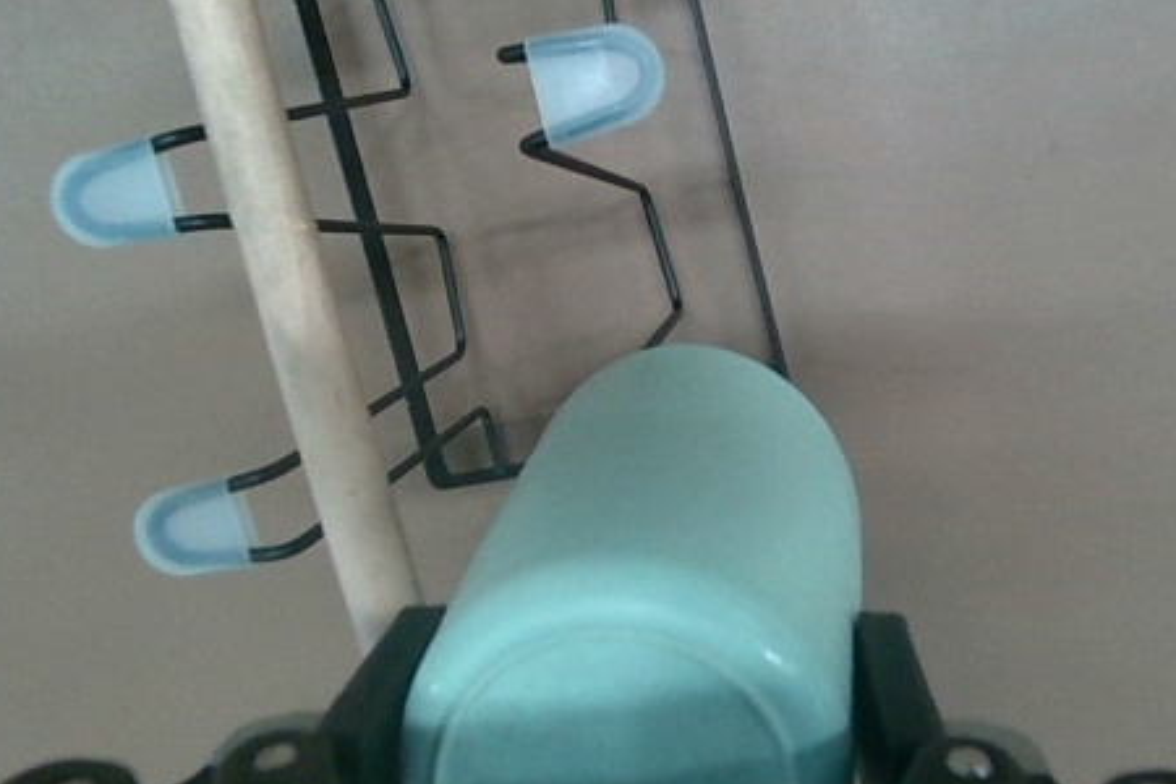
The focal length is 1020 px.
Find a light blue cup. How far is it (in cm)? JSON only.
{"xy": [628, 706], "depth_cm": 11.9}
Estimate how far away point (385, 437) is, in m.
0.37
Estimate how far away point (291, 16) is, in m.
0.35
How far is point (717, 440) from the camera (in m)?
0.17
